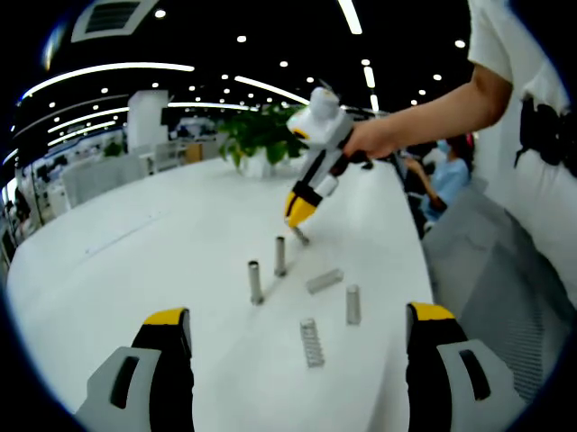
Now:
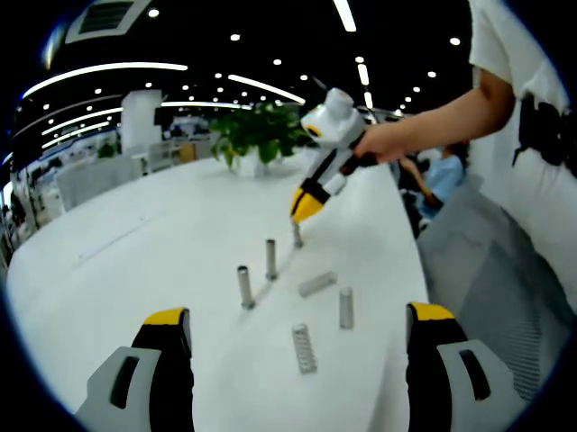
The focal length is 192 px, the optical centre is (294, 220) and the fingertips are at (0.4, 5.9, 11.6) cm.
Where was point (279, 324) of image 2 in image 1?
[287, 320]
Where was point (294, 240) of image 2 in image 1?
[300, 239]
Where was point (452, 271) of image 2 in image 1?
[456, 271]
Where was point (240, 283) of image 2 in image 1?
[250, 278]
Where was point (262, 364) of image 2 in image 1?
[270, 358]
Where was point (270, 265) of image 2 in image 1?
[280, 262]
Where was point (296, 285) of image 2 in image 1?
[304, 282]
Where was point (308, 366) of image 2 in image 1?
[316, 360]
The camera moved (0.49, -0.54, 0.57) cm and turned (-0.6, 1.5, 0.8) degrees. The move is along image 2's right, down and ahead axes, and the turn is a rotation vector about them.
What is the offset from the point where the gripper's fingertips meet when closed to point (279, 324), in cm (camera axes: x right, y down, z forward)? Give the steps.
In image 1: (287, 320)
Lens distortion: too large to triangulate
Depth ≈ 18.3 cm
Right of the camera ≈ -1.6 cm
Down from the camera ≈ 11.1 cm
Offset = (right, down, depth) - fingertips = (-1.6, 11.1, 18.3) - (0.4, 5.9, 11.6) = (-2.0, 5.2, 6.7) cm
Would closing now pinch that exact spot? no
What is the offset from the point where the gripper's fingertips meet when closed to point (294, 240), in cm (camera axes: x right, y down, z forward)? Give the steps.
In image 1: (300, 239)
Lens distortion: small
Corrected for the turn = (300, 239) rotated by (0.6, -1.5, -0.8) degrees = (295, 237)
Parallax in y = 237 - 240 = -3 px, too small to triangulate
Depth ≈ 30.8 cm
Right of the camera = (x - centre x) × depth / focal length = (294 - 294) × 30.8 / 192 = 0.0 cm
Down from the camera = (y - centre y) × depth / focal length = (240 - 220) × 30.8 / 192 = 3.2 cm
Offset = (right, down, depth) - fingertips = (0.0, 3.2, 30.8) - (0.4, 5.9, 11.6) = (-0.4, -2.7, 19.2) cm
Would closing now pinch that exact spot? no
